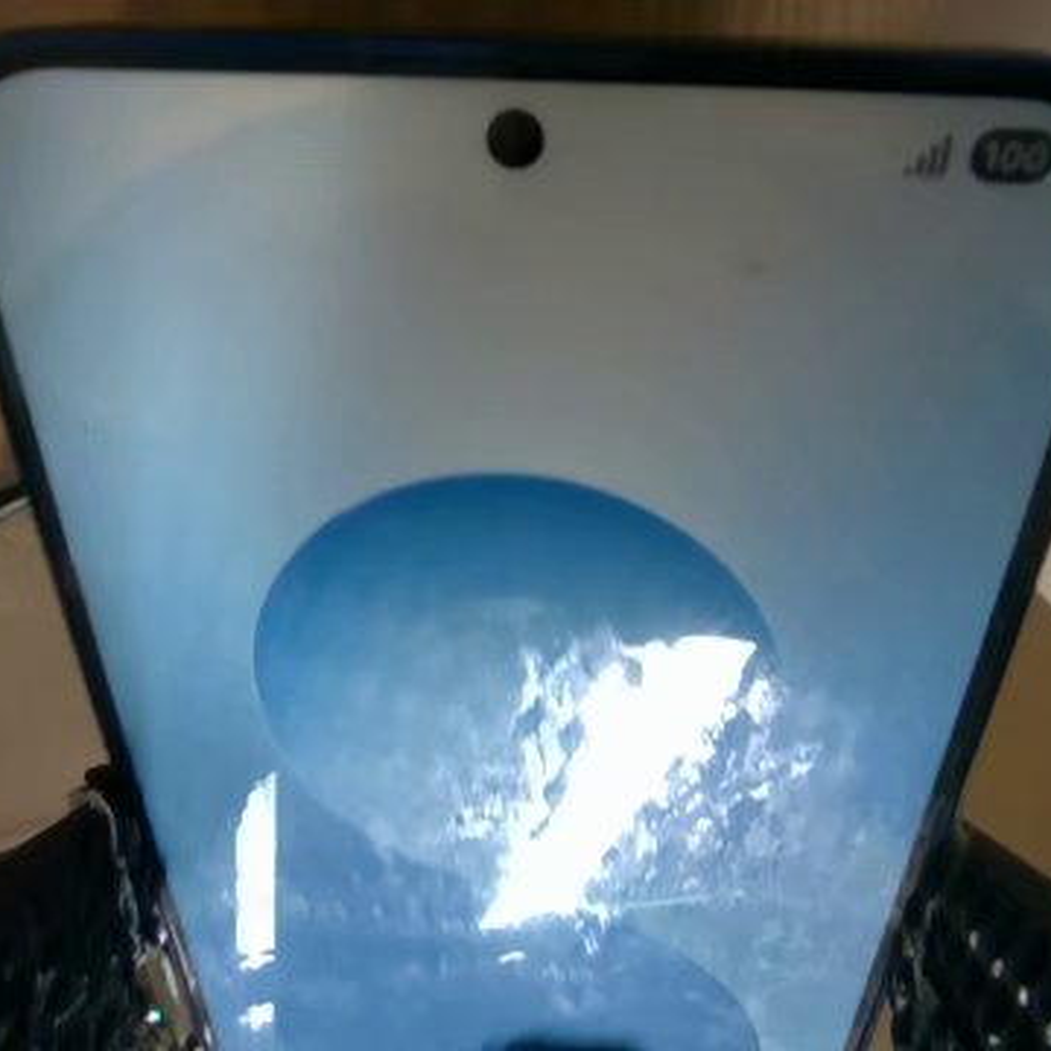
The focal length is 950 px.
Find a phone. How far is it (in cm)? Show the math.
Position in the image: (550, 360)
Edge pixels: (44, 538), (1036, 561)
Span in pixels = sqrt((1036 - 44)**2 + (561 - 538)**2) = 992 px
Physical span ~ 8.3 cm
Distance = focal length * physical span / span in pixels = 950 * 8.3 / 992 = 7.9 cm
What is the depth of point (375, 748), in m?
0.088
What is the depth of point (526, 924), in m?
0.096
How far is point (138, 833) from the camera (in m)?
0.089
